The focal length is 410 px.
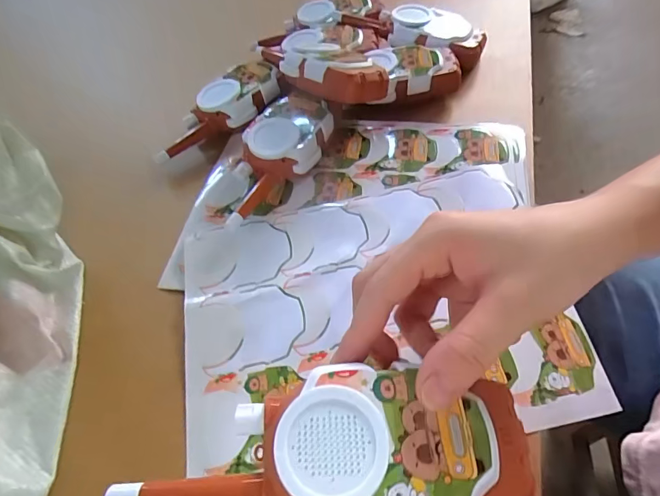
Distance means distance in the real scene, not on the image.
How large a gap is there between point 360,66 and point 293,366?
248 mm

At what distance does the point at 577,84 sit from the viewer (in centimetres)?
107.3

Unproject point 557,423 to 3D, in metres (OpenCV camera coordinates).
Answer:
(0.131, 0.101, 0.236)

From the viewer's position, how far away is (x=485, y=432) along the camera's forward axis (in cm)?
16.7

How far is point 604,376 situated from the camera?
25.7cm

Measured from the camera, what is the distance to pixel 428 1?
23.22 inches

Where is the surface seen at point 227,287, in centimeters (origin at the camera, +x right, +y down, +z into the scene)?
(-7.5, 2.9, 30.1)

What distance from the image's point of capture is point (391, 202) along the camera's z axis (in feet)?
1.095

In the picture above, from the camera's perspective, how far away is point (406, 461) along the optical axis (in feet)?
0.526

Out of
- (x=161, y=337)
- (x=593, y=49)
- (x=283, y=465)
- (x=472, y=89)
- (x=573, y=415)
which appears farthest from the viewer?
(x=593, y=49)

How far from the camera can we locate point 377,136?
38.9 centimetres

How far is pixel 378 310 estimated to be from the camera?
189 millimetres

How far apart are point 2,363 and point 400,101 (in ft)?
1.268

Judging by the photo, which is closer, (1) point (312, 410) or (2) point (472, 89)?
(1) point (312, 410)

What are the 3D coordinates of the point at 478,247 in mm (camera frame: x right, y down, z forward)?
(65, 0, 180)

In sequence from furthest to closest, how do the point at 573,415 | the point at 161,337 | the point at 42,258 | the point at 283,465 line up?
the point at 42,258 > the point at 161,337 > the point at 573,415 > the point at 283,465

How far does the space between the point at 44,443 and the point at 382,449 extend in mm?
216

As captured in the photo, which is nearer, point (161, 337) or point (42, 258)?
point (161, 337)

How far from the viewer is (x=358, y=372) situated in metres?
0.178

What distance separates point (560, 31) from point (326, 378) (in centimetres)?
142.9

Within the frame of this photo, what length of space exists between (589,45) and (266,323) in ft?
4.444

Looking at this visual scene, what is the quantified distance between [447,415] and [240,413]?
0.288ft
